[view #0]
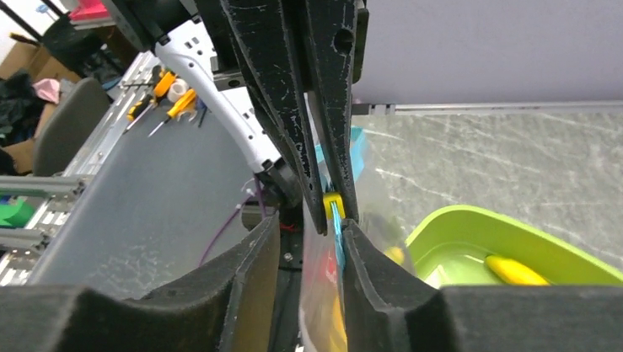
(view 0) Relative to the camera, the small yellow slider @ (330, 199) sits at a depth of 0.158 meters.
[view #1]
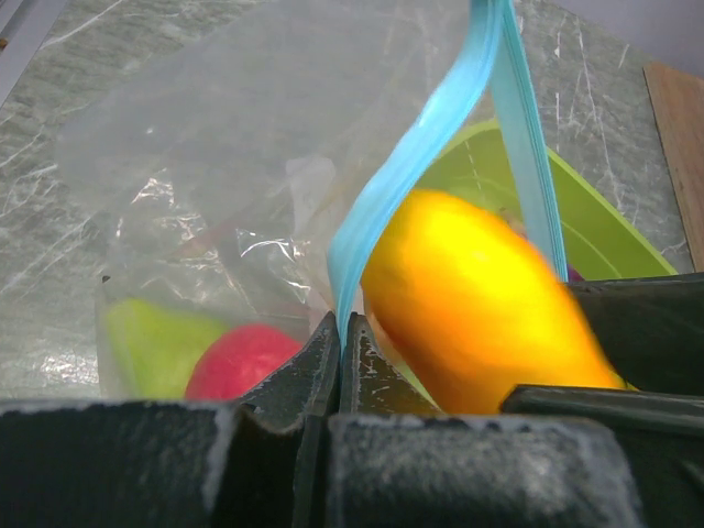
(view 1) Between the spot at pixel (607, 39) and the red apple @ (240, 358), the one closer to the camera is the red apple @ (240, 358).
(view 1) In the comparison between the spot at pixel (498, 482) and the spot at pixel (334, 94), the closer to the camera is the spot at pixel (498, 482).
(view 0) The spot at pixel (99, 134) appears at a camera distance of 0.846 meters.
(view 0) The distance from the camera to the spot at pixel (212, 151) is 0.727 meters.
